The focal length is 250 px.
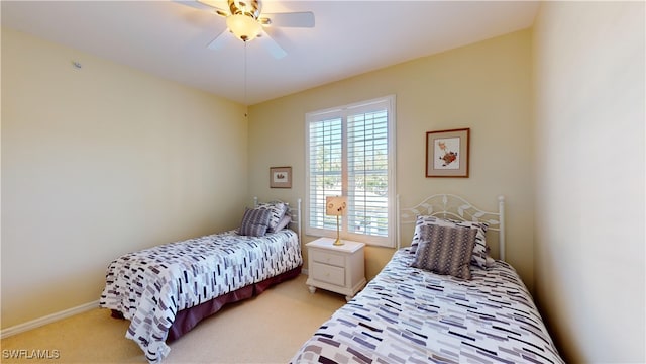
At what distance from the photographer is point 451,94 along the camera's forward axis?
2494 millimetres

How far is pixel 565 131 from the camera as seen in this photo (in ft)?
4.39

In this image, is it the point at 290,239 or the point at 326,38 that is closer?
the point at 326,38

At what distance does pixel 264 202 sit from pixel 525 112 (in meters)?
3.43

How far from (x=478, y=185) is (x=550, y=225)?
2.53 feet

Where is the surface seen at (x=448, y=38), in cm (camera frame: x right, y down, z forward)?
(118, -134, 230)

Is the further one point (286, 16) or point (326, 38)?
point (326, 38)

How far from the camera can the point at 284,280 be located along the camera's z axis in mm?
3234

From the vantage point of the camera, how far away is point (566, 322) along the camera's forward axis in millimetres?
1352

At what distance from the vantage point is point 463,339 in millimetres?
1109

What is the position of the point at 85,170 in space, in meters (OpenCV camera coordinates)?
(-2.48, -0.12, 2.56)

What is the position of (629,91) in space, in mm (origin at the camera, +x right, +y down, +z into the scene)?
(952, -281, 764)

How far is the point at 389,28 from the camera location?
2.14 meters

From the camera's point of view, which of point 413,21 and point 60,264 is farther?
point 60,264

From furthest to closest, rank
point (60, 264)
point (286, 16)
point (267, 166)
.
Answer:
point (267, 166), point (60, 264), point (286, 16)

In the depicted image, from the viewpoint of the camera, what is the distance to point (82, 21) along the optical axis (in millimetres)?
2064

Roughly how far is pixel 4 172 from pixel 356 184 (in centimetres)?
334

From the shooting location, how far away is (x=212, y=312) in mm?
2342

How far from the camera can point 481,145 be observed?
7.70 feet

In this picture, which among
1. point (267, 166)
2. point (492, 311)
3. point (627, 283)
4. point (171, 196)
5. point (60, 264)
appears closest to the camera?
point (627, 283)

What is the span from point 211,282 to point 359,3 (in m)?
2.65

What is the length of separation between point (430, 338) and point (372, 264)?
186 centimetres

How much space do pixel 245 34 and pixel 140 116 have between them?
2.06 meters
